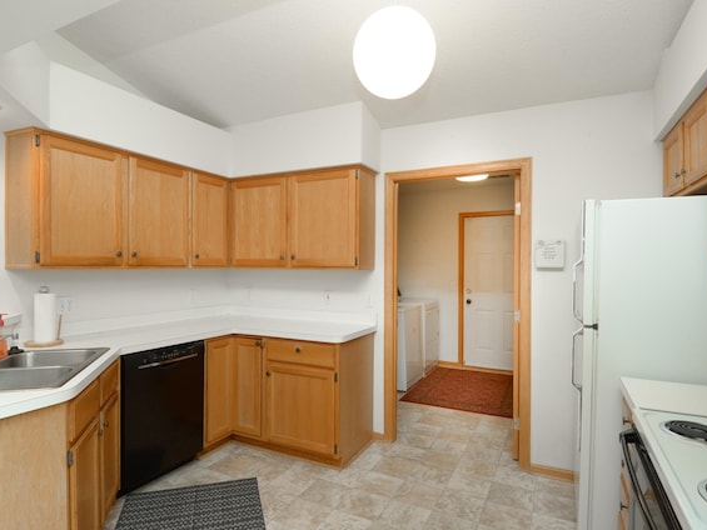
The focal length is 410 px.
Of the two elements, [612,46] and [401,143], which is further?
[401,143]

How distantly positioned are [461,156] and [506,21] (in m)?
0.99

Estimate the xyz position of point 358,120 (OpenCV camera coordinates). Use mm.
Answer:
(32, -1028, 2920)

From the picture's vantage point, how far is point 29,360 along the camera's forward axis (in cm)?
209

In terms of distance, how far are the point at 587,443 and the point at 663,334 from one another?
1.98 ft

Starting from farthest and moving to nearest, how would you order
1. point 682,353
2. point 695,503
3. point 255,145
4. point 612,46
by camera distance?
1. point 255,145
2. point 612,46
3. point 682,353
4. point 695,503

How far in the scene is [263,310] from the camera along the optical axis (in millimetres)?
3697

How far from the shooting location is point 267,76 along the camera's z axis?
9.11 ft

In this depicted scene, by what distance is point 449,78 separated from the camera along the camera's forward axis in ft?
8.61

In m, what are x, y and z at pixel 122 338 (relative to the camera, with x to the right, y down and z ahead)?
(-1.49, 0.47, 2.58)

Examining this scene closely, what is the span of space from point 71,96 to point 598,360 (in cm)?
307

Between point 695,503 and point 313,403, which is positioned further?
point 313,403

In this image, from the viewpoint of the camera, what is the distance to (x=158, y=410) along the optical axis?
2.48 meters

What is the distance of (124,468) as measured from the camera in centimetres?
229

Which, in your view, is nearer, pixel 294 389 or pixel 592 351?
pixel 592 351

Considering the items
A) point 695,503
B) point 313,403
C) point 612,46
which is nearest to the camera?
point 695,503

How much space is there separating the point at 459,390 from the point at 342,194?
2.76m

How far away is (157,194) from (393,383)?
2.27 metres

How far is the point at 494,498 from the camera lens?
250 cm

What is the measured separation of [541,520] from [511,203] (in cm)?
379

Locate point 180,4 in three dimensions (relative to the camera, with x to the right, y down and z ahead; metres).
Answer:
(-0.96, -1.44, 2.24)

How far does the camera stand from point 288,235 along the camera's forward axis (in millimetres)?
3203

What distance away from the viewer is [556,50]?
7.60 feet
